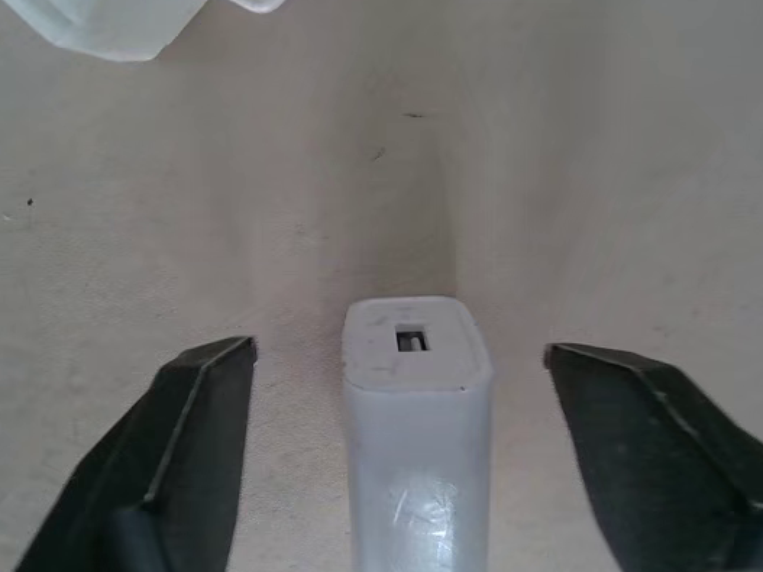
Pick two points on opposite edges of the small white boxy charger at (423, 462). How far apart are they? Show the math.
Real span ≈ 2.3 cm
Edge pixels: (349, 466), (488, 460)
Apparent span = √((488 − 349)² + (466 − 460)²) = 139 px
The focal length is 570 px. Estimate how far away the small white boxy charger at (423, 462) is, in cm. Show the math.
Depth = focal length × real span / apparent span = 570 × 2.3 / 139 = 9.4 cm
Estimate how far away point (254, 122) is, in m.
0.106
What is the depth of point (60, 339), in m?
0.121
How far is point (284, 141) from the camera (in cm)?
10.7
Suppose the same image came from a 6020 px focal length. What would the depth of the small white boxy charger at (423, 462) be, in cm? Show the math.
Depth = focal length × real span / apparent span = 6020 × 2.3 / 139 = 99.6 cm
